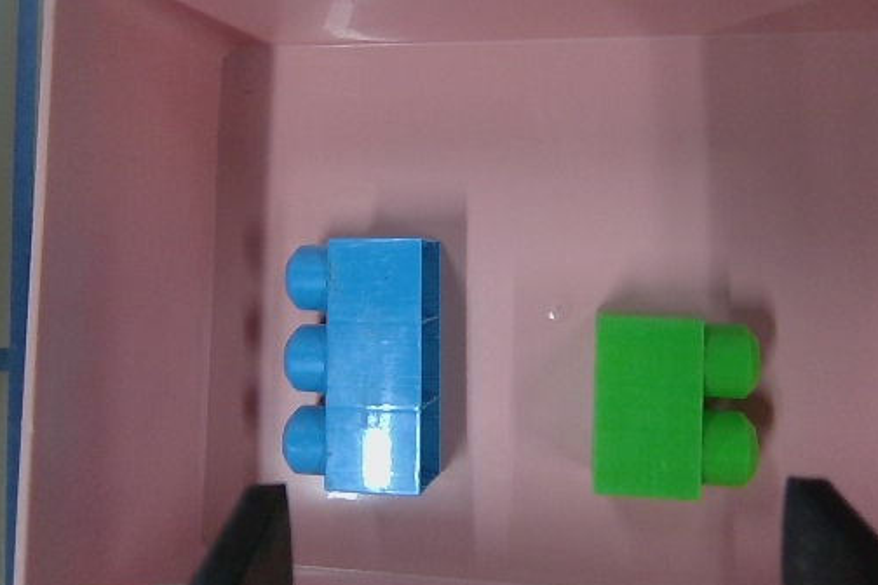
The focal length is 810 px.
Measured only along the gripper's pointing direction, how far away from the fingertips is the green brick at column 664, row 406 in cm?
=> About 12.4 cm
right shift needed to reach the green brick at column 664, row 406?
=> Yes
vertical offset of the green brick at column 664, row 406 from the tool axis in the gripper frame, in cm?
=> Down 2.7 cm
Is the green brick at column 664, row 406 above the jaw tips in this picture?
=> Yes
